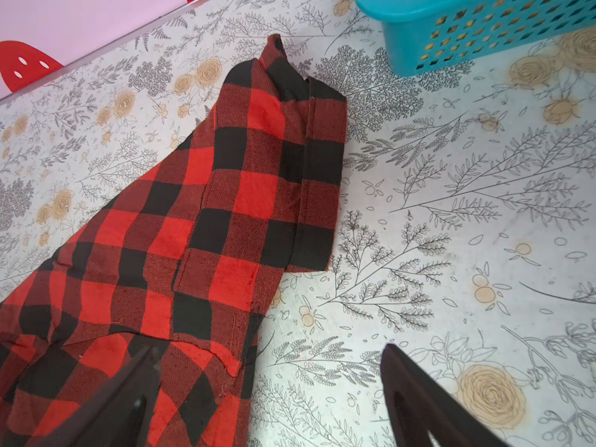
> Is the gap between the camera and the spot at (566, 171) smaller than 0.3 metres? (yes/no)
yes
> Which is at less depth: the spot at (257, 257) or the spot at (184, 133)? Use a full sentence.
Between the spot at (257, 257) and the spot at (184, 133), the one closer to the camera is the spot at (257, 257).
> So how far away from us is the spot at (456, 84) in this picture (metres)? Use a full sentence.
From where the picture was taken, the spot at (456, 84) is about 0.241 metres away.
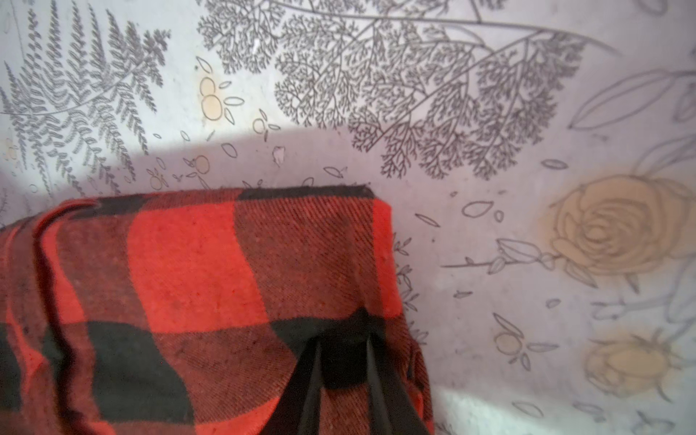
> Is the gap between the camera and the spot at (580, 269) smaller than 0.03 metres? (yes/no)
no
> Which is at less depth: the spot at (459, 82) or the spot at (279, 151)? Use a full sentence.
Between the spot at (459, 82) and the spot at (279, 151), the one closer to the camera is the spot at (459, 82).
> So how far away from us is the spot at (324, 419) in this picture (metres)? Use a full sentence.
From where the picture was taken, the spot at (324, 419) is about 0.101 metres away.
